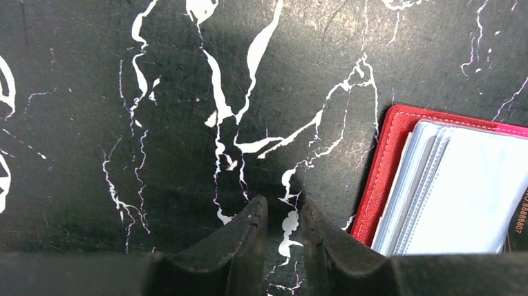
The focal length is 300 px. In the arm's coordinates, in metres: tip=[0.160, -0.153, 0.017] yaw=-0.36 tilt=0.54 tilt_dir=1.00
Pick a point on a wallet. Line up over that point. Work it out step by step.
Wallet: pixel (458, 163)
Where the gripper would land: (282, 200)
Offset right in the picture ≈ 0.081 m
Offset up in the picture ≈ 0.023 m
Picture right, in the arm's axes = (cos(yaw), sin(yaw)) = (cos(-0.36), sin(-0.36)) = (0.936, -0.352)
Picture up, in the arm's axes = (-sin(yaw), cos(yaw)) = (0.352, 0.936)
Move = offset right × picture right + offset up × picture up = 0.081 × (0.936, -0.352) + 0.023 × (0.352, 0.936) = (0.084, -0.007) m
Goal = tip + move = (0.160, -0.153) + (0.084, -0.007) = (0.244, -0.160) m
Distance to move = √(0.084² + (-0.007)²) = 0.084 m
Already lined up (within 0.02 m)? 0.084 ≥ 0.02, so no
